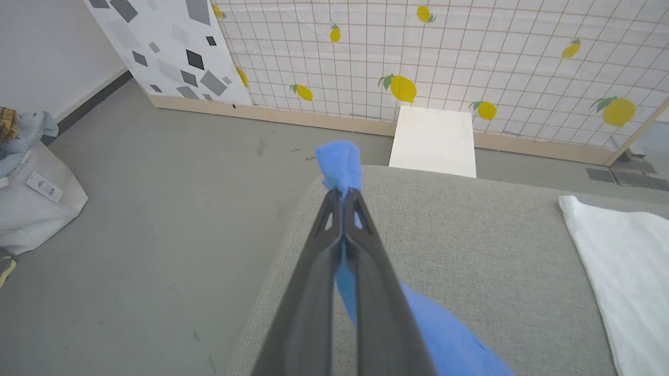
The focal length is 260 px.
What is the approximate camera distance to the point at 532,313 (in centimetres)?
25.9

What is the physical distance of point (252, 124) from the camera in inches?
44.18

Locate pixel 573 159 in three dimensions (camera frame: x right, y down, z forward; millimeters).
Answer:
(795, -63, 819)

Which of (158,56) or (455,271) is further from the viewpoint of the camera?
(158,56)

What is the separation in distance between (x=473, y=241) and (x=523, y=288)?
7.0cm

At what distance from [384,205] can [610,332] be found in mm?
272

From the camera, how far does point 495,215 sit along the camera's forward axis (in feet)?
1.119

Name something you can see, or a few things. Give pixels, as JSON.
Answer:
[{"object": "blue cuff", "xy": [339, 162]}]

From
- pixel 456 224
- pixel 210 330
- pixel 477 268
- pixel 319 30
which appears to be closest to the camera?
pixel 477 268

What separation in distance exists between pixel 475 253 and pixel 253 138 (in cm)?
94.3

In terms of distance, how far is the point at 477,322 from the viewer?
10.22 inches

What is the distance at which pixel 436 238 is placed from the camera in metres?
0.328

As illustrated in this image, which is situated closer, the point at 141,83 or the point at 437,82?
the point at 437,82

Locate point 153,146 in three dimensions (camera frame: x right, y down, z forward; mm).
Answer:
(-774, -139, 1093)

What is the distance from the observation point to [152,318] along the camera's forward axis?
64.9 centimetres

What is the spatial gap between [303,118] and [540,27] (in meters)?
0.762

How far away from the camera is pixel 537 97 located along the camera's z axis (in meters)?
0.706

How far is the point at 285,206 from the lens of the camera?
83.2 centimetres
